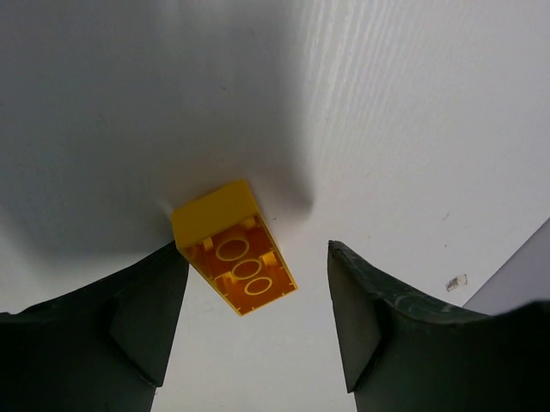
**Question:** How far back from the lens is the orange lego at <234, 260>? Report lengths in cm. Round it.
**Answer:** 13 centimetres

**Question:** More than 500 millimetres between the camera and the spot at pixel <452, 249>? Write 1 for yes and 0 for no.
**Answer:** 0

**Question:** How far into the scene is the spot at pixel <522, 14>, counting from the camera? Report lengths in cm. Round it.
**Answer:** 13 centimetres

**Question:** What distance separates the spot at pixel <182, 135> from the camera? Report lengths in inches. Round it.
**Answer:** 5 inches

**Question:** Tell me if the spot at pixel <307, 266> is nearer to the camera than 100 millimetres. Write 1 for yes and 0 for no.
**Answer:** 0

